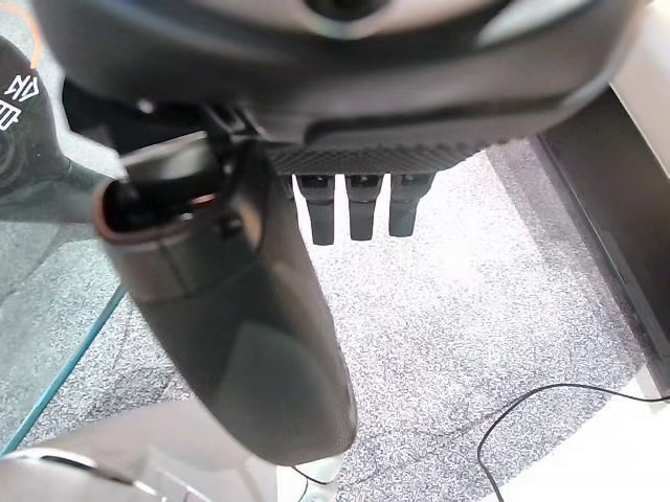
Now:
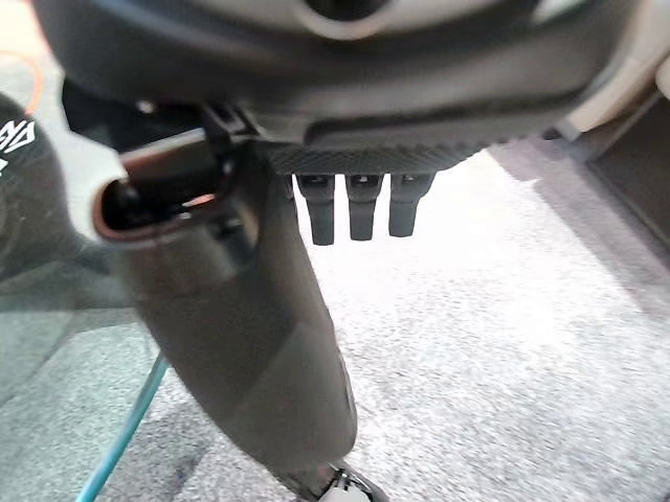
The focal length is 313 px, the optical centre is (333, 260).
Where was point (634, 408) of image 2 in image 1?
[515, 332]
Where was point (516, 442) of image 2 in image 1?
[417, 348]
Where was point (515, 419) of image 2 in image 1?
[420, 332]
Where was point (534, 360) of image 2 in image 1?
[445, 291]
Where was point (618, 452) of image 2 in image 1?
[493, 361]
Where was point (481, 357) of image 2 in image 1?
[405, 285]
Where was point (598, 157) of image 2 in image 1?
hidden
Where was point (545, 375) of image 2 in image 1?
[451, 303]
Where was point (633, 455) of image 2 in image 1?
[504, 364]
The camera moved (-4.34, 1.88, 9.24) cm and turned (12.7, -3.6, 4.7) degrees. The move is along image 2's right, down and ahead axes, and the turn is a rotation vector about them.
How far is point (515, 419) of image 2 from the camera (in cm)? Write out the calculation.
Same point in image 1: (420, 332)
Lens distortion: small
Corrected for the turn = (420, 332) rotated by (-12.7, 3.6, -4.7) degrees = (459, 403)
Parallax in x = 459 - 515 = -56 px
Pixels from centre = 459 - 333 = 126 px
Depth = (focal length * move right - pixels from centre * move ahead) / parallax = (313 * (-4.34) - 126 * 9.24) / (-56) = (-1358.42 - 1164.24) / (-56) = -2522.66 / (-56) = 45.0 cm
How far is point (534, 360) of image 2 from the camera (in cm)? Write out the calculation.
Same point in image 1: (445, 291)
Lens distortion: small
Corrected for the turn = (445, 291) rotated by (-12.7, 3.6, -4.7) degrees = (479, 355)
Parallax in x = 479 - 534 = -55 px
Pixels from centre = 479 - 333 = 146 px
Depth = (focal length * move right - pixels from centre * move ahead) / parallax = (313 * (-4.34) - 146 * 9.24) / (-55) = (-1358.42 - 1349.04) / (-55) = -2707.46 / (-55) = 49.2 cm
